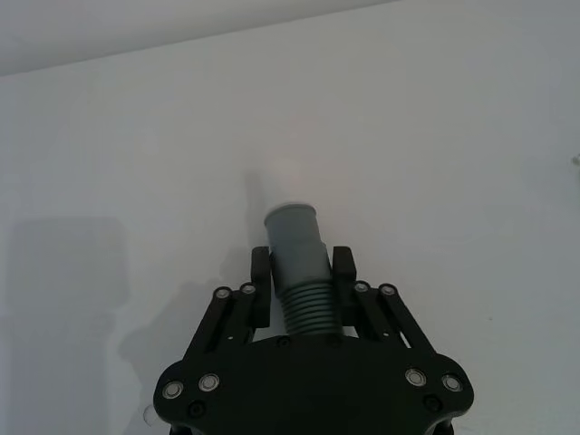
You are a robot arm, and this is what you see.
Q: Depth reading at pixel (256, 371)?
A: 108 mm
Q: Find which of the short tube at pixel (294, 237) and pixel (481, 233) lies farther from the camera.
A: pixel (481, 233)
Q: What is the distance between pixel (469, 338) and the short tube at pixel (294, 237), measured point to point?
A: 95 mm
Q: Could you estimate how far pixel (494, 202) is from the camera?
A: 204 mm
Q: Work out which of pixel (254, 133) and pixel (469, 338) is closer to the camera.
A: pixel (469, 338)
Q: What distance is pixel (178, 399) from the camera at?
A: 100 mm
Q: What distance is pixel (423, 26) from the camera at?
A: 269 mm
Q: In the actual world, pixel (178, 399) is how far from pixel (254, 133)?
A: 161 mm
